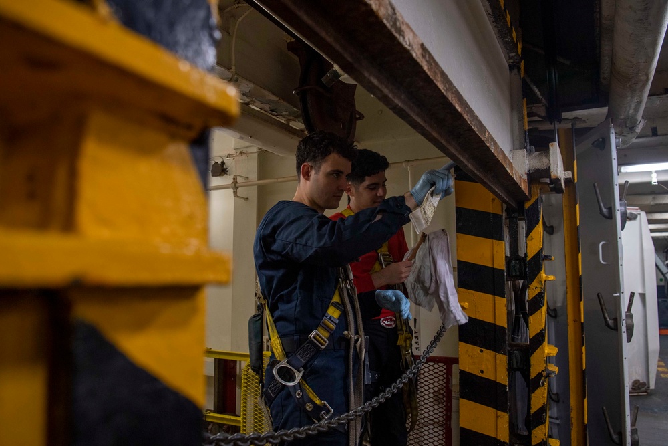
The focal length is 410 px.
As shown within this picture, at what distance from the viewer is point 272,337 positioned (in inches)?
67.7

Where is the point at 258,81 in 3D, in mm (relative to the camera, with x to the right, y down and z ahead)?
(-546, -1025, 2990)

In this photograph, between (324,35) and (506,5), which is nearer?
(324,35)

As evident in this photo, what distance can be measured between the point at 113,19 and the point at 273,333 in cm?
150

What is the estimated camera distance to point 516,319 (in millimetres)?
2584

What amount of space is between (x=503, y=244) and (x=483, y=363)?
0.75 metres

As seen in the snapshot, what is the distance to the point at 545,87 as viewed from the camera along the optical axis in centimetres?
301

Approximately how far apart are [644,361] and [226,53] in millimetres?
7042

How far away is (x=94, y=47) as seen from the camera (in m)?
0.31

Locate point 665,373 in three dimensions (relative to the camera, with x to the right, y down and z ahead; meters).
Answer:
(5.99, 2.71, 7.43)

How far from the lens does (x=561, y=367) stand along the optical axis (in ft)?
10.6

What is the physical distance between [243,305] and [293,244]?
3.00m

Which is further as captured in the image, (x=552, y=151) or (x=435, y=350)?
(x=435, y=350)

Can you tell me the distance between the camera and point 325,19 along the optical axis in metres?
0.85

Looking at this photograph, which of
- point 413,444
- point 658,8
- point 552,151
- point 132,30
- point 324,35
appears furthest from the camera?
point 413,444

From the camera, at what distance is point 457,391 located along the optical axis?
328cm

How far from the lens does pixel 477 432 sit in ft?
8.32

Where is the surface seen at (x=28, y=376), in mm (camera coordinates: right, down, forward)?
(-257, 129, 346)

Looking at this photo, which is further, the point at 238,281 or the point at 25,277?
the point at 238,281

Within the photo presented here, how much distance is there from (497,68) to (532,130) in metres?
1.52

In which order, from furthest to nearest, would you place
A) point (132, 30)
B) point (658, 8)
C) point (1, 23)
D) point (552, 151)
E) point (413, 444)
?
1. point (413, 444)
2. point (552, 151)
3. point (658, 8)
4. point (132, 30)
5. point (1, 23)

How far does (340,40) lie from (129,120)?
0.63 meters

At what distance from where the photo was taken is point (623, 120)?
311 centimetres
